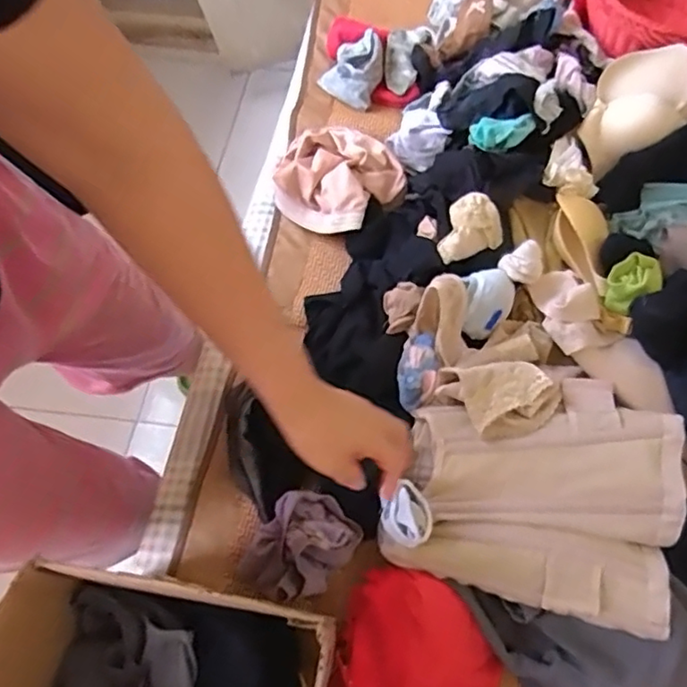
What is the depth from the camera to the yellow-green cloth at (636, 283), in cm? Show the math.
Edge pixels: (603, 303), (658, 260)
True size across the view ~ 8.4 cm
Size in the image = sqrt((658 - 603)**2 + (303 - 260)**2) = 70 px
Focal length ~ 590 px
Distance = focal length * true size / size in the image = 590 * 8.4 / 70 = 70.8 cm
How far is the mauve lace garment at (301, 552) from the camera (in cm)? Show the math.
Edge pixels: (333, 497), (267, 598)
True size across the view ~ 13.0 cm
Size in the image = sqrt((333 - 267)**2 + (598 - 497)**2) = 121 px
Distance = focal length * true size / size in the image = 590 * 13.0 / 121 = 63.4 cm
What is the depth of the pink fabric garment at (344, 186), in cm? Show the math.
Edge pixels: (272, 178), (406, 178)
True size across the view ~ 18.8 cm
Size in the image = 406 - 272 = 134 px
Distance = focal length * true size / size in the image = 590 * 18.8 / 134 = 82.8 cm
